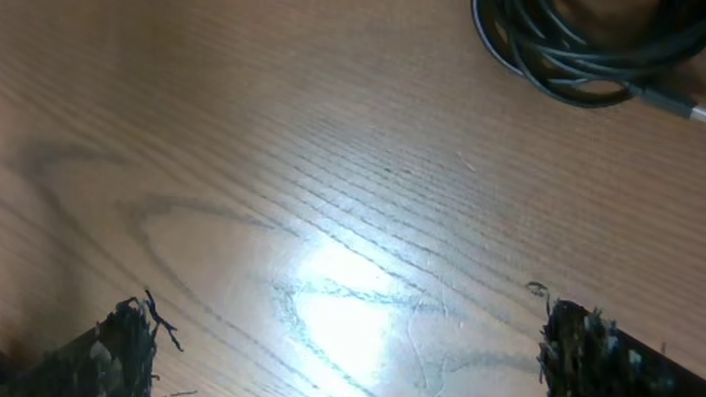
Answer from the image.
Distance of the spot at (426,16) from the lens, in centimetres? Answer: 23.4 centimetres.
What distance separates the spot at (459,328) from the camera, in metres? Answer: 0.262 metres.
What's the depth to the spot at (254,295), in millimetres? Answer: 292 millimetres.
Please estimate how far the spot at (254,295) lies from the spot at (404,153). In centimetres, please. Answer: 12.7 centimetres.
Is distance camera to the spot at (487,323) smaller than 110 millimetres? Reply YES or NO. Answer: NO.
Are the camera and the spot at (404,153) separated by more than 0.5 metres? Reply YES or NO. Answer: NO.
